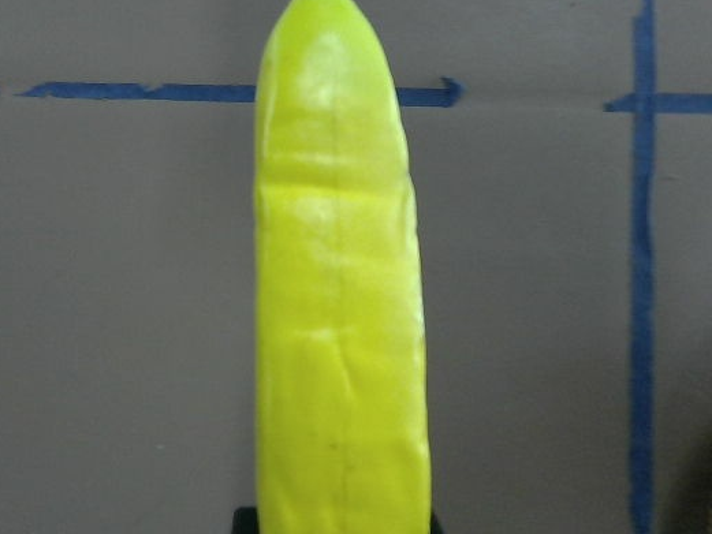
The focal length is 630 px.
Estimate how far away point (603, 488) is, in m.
0.291
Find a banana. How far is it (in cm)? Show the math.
Position in the image: (343, 448)
Endpoints: (257, 257), (419, 256)
Span in the image = √((419 − 257)² + (257 − 256)²) = 162 px
True span ≈ 3.0 cm
Depth = focal length × true span / span in the image = 630 × 3.0 / 162 = 11.7 cm
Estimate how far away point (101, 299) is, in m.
0.364
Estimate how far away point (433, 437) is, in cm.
31.2
